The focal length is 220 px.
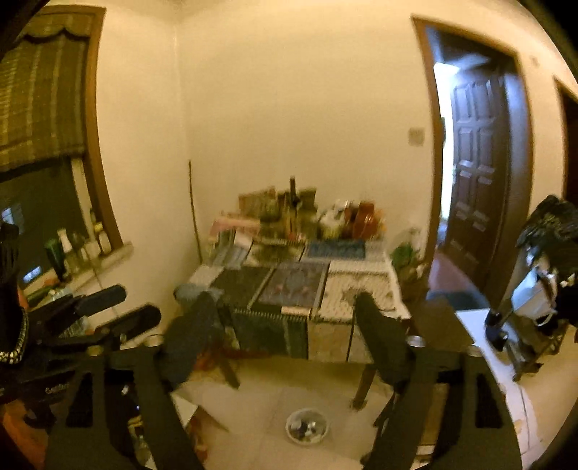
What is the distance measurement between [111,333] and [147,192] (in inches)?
46.66

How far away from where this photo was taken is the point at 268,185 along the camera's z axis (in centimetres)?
123.6

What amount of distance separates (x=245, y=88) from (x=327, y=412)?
1751 mm

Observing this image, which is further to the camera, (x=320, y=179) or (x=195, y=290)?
(x=320, y=179)

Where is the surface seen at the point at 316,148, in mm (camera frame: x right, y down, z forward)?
(176, -474, 1080)

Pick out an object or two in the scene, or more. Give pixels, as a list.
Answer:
- cluttered windowsill (72, 260)

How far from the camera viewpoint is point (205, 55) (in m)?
0.962

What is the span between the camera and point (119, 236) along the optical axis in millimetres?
869

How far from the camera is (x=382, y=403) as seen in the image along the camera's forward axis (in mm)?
815

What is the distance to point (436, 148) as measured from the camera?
0.884 m

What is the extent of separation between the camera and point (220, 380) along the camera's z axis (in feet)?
3.415

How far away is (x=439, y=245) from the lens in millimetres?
2034

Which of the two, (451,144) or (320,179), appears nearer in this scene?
(320,179)

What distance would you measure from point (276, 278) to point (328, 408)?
0.750 m

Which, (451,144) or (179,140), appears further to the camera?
(451,144)

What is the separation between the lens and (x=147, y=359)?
7.2cm

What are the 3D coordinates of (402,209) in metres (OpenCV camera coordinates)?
(0.656, -0.163, 1.088)

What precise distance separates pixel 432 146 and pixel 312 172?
68.4 cm
